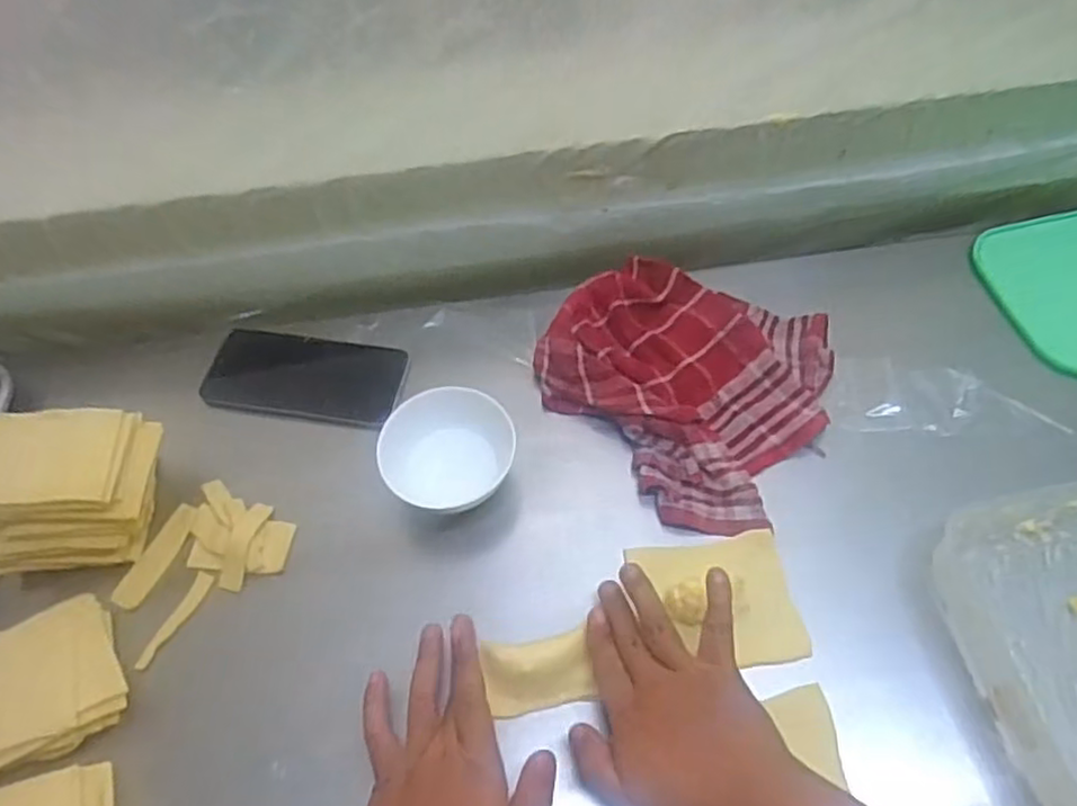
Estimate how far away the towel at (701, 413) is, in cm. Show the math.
Endpoints: (536, 341), (820, 434)
Real span ≈ 24.6 cm
Span in the image = √((820 − 536)² + (434 − 341)²) = 299 px
Focal length ≈ 750 px
Depth = focal length × real span ÷ span in the image = 750 × 24.6 ÷ 299 = 61.7 cm
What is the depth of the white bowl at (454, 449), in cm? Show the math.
Endpoints: (375, 450), (516, 450)
Real span ≈ 10.7 cm
Span in the image = 516 − 375 = 141 px
Depth = focal length × real span ÷ span in the image = 750 × 10.7 ÷ 141 = 56.9 cm
